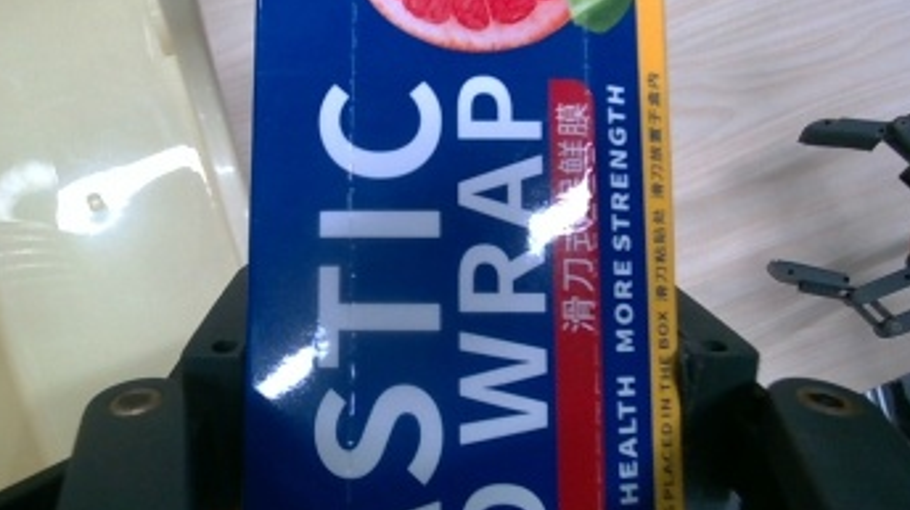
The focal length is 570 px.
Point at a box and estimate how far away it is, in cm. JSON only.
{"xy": [464, 410], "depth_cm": 7.0}
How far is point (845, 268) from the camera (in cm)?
43.9
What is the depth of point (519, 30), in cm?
7.4
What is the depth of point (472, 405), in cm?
7.0
